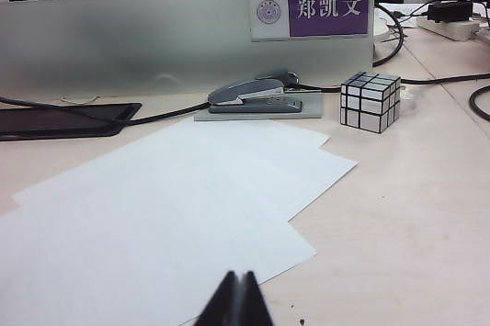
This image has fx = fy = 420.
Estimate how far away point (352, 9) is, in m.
0.618
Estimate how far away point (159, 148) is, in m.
0.520
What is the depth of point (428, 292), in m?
0.297
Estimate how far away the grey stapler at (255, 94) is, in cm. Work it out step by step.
Real span ≈ 4.9 cm
Edges: (255, 77), (255, 112)
Span in pixels = 112 − 77 = 35 px
Depth = focal length × real span ÷ span in pixels = 420 × 4.9 ÷ 35 = 58.8 cm
